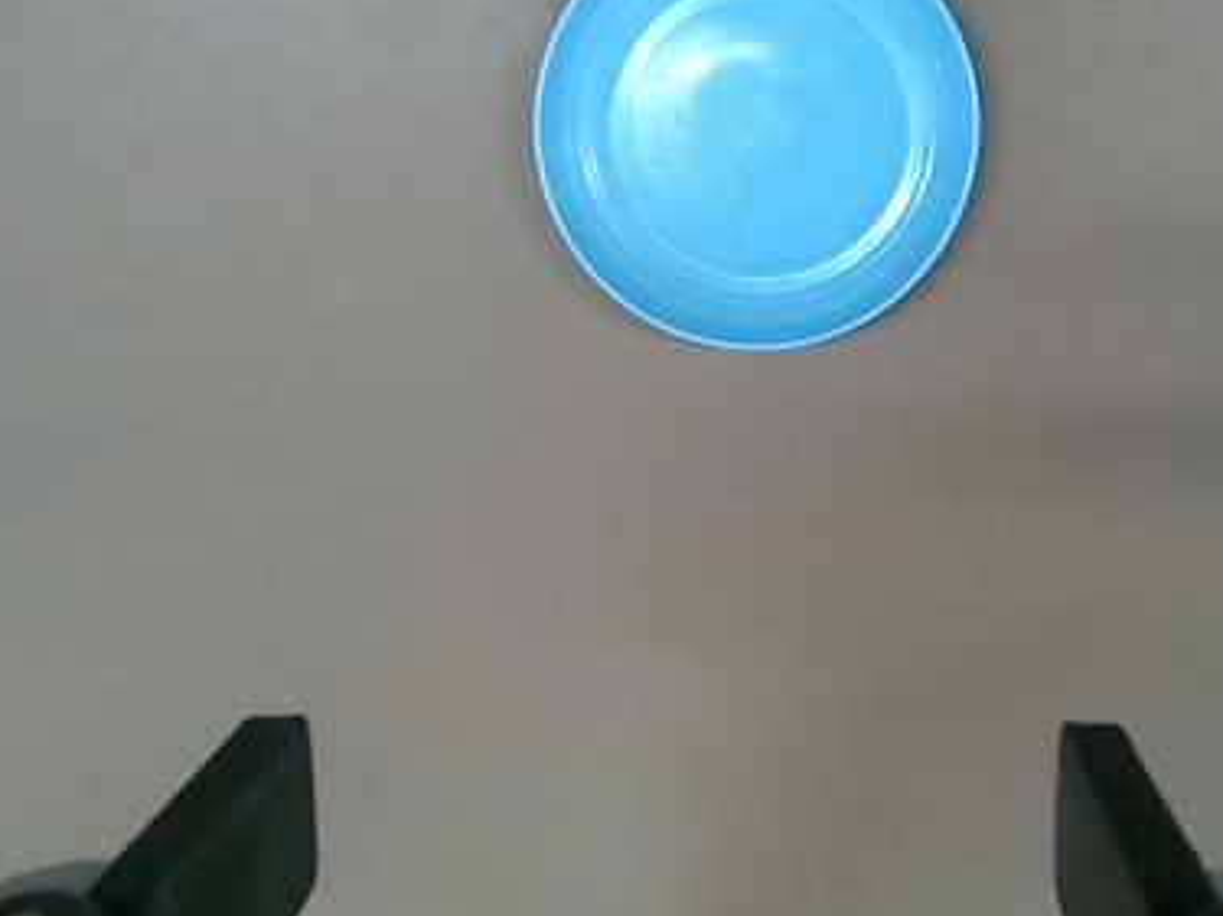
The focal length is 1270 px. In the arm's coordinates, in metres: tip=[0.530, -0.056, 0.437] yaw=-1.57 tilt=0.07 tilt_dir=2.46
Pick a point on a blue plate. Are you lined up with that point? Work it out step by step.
Blue plate: at (758, 92)
Spot straight below the gripper: (782, 321)
Error right in the image: about -0.010 m
Error up in the image: about 0.105 m
Image right, in the arm's axes = (cos(yaw), sin(yaw)) = (cos(-1.57), sin(-1.57)) = (0.001, -1.000)
Image up, in the arm's axes = (-sin(yaw), cos(yaw)) = (1.000, 0.001)
Move = error right * image right + error up * image up = -0.010 * (0.001, -1.000) + 0.105 * (1.000, 0.001) = (0.105, 0.010) m
New position = tip + move = (0.530, -0.056) + (0.105, 0.010) = (0.635, -0.046) m
Length of the move = sqrt(0.105^2 + 0.010^2) = 0.105 m
Lined up (within 0.02 m)? 0.105 >= 0.02, so no
